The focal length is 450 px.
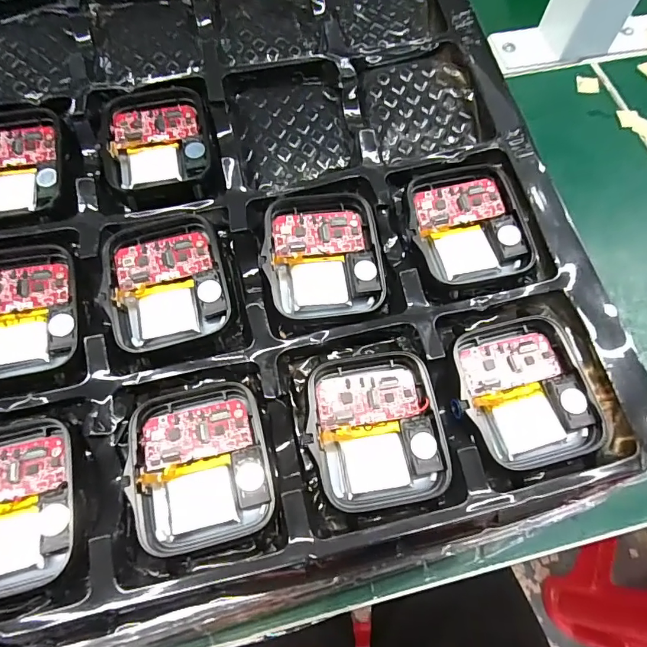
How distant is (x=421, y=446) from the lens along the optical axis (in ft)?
0.419

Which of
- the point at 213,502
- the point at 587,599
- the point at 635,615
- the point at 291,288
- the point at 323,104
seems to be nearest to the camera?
the point at 213,502

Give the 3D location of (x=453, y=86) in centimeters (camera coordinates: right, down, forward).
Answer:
(5.1, -9.4, 17.7)

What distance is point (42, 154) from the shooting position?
0.162 meters

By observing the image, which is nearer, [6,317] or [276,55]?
[6,317]

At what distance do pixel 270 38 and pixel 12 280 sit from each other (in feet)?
0.451

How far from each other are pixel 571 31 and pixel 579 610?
0.889 meters

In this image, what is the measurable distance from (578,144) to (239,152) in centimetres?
25.5

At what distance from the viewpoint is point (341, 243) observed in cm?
15.1

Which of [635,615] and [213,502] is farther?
[635,615]

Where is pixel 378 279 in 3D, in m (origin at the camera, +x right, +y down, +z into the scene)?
(0.018, -0.014, 0.146)

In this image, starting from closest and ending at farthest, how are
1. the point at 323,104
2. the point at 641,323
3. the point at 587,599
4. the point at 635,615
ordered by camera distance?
the point at 323,104 → the point at 641,323 → the point at 635,615 → the point at 587,599

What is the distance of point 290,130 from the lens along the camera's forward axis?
17.1 cm

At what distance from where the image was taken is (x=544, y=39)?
336 millimetres

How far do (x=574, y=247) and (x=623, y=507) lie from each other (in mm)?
150

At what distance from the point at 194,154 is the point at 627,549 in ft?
3.539

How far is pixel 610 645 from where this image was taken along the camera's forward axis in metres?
0.731

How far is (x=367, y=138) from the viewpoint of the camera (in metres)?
0.161

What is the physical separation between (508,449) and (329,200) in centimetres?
9.8

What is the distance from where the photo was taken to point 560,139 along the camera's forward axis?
310mm

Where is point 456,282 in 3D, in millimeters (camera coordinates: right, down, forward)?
(44, -13, 147)

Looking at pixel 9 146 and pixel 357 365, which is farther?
pixel 9 146

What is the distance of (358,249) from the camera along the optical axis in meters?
0.151
